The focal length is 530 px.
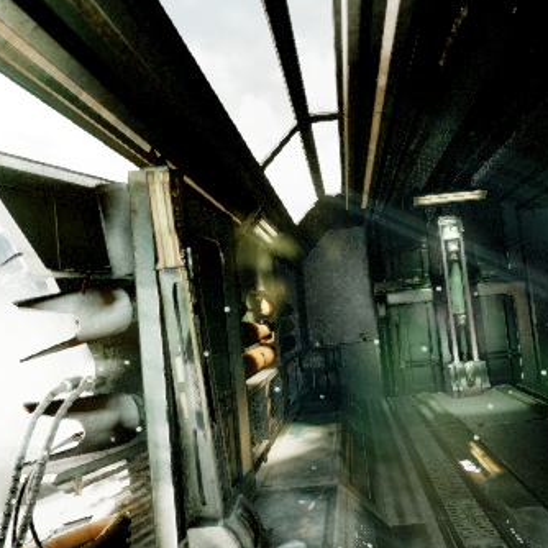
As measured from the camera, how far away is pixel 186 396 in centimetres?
346

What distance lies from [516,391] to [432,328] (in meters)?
2.29

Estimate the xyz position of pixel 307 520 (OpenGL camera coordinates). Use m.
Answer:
(0.30, -1.99, -4.22)

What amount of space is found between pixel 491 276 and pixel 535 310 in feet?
4.26

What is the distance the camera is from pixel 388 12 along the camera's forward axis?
346cm

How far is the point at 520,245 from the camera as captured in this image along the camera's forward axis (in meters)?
11.6

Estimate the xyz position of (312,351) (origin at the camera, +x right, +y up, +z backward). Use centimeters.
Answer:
(88, -166, -1109)

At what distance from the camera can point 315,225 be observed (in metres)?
10.4

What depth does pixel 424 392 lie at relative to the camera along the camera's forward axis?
38.5 feet

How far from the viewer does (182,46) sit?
9.54ft

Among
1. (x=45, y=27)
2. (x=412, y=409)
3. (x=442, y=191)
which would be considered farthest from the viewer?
(x=442, y=191)

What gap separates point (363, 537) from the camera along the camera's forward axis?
4.26 m

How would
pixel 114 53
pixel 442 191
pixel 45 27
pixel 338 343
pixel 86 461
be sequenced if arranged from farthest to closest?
pixel 338 343
pixel 442 191
pixel 86 461
pixel 114 53
pixel 45 27

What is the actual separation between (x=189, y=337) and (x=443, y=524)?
3.13 m

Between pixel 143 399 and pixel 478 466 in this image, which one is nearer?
pixel 143 399

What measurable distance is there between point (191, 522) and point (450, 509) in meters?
2.90

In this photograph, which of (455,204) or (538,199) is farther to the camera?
(455,204)

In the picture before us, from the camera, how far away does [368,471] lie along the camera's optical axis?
20.4 ft

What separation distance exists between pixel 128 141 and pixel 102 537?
2.81 metres

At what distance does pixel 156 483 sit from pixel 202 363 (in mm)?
793

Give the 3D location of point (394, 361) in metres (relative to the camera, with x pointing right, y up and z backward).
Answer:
(2.86, -2.05, -11.92)

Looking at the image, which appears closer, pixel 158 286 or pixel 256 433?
pixel 158 286

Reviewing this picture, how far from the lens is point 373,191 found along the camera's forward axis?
8.69 m
